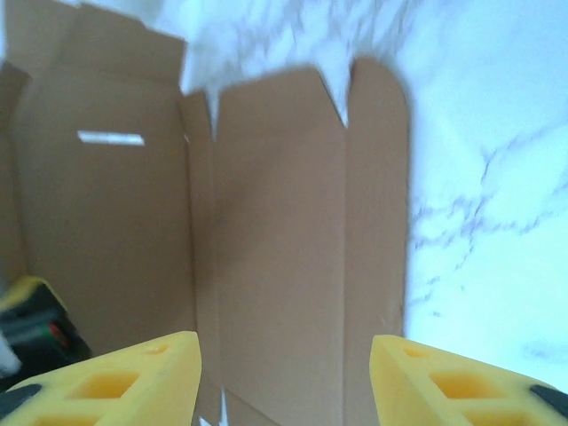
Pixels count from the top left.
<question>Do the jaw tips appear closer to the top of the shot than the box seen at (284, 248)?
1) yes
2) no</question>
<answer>2</answer>
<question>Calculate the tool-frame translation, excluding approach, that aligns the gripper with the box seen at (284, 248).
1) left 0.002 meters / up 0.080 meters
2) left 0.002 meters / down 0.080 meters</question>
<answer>2</answer>
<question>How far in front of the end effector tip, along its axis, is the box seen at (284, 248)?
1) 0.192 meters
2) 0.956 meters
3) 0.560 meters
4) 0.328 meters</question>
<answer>1</answer>
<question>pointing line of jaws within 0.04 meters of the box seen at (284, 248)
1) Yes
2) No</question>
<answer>2</answer>
